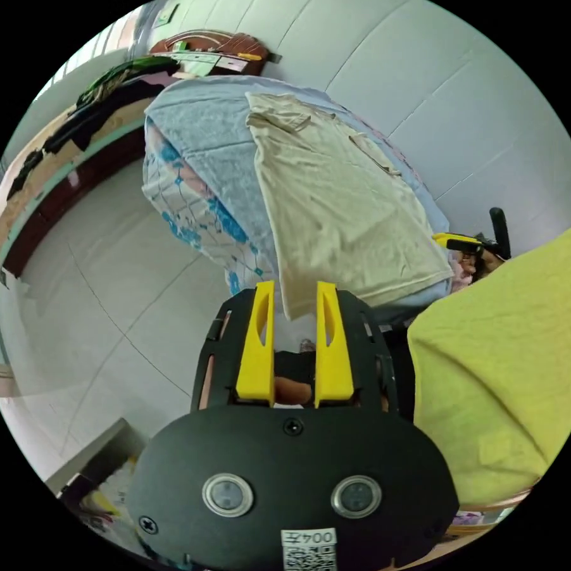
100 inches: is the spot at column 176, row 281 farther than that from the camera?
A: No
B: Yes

A

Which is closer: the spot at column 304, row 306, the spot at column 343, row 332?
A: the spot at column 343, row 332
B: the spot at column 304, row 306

A

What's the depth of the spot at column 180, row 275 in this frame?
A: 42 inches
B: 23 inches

A

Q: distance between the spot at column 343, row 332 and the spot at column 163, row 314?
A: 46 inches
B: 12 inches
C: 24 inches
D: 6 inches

A

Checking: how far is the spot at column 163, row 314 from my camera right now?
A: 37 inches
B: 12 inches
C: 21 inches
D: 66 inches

A

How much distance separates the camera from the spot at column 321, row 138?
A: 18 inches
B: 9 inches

A

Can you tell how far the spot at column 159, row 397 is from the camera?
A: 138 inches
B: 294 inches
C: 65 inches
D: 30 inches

D

